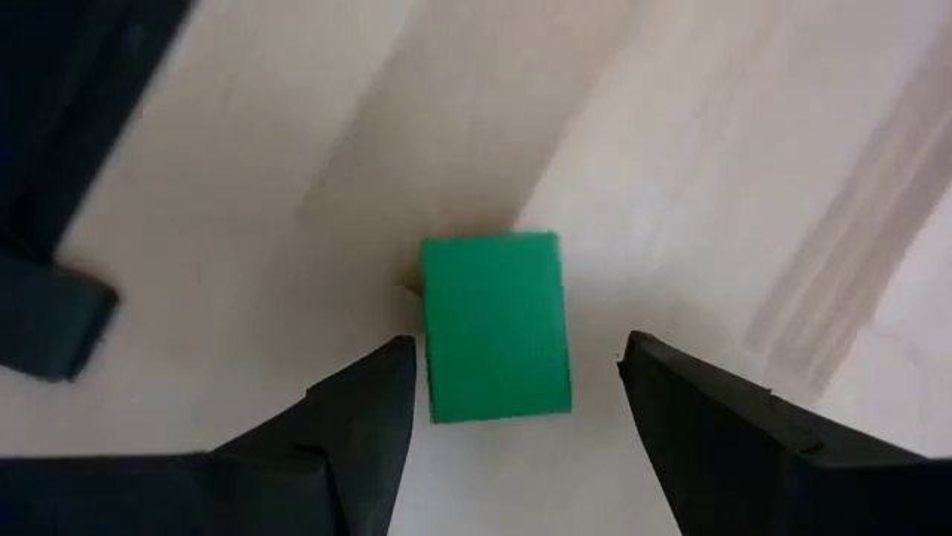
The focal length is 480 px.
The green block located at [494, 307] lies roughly 2 cm from the fingertips.
